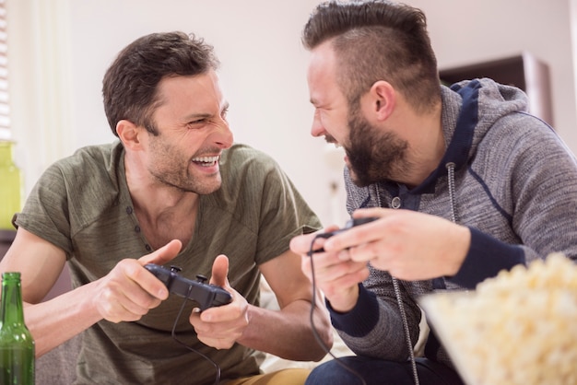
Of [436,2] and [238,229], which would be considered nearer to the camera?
[238,229]

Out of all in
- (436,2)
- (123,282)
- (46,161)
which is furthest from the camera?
(436,2)

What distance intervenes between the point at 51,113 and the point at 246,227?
1.54 metres

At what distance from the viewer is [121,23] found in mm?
3131

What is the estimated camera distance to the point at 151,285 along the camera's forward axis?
1.26 m

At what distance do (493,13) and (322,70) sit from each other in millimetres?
2154

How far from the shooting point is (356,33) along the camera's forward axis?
1.43m

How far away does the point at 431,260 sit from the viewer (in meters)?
0.98

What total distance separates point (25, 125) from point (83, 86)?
0.28m

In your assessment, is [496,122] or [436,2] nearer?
[496,122]

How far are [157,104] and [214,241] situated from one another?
0.35m

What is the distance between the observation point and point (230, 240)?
5.65 ft

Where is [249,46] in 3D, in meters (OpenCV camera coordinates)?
(-0.19, -0.70, 3.54)

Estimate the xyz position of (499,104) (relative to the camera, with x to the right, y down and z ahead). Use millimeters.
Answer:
(390, -163, 1360)

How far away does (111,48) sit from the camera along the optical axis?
121 inches

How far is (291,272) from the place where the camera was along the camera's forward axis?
5.61 ft

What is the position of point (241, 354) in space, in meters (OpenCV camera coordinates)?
(-0.11, 0.39, 1.76)

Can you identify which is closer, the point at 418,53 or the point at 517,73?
the point at 418,53

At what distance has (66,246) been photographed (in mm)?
1674

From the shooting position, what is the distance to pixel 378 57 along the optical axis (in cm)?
141

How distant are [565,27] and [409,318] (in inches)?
87.0

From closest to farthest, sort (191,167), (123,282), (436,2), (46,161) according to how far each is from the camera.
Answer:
(123,282)
(191,167)
(46,161)
(436,2)

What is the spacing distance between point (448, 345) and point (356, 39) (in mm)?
870
